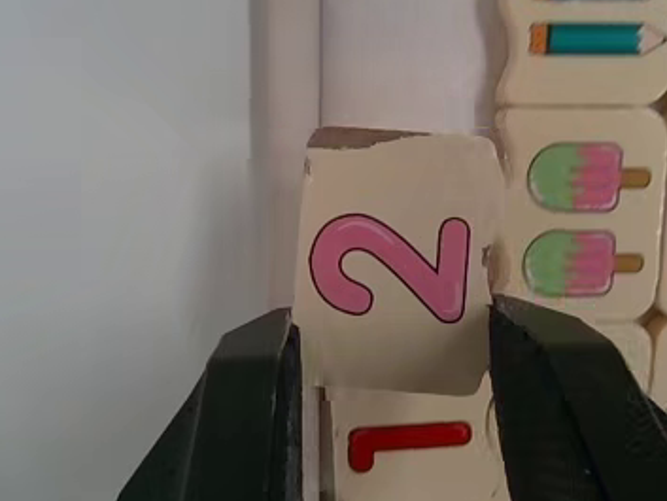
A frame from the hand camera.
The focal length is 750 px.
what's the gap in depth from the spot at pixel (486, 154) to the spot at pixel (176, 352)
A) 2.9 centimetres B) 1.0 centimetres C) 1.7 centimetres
A)
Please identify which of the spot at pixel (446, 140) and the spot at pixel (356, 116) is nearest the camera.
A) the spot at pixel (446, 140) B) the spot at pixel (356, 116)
A)
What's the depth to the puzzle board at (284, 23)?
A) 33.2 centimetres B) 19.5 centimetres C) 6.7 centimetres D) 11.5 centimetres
D)
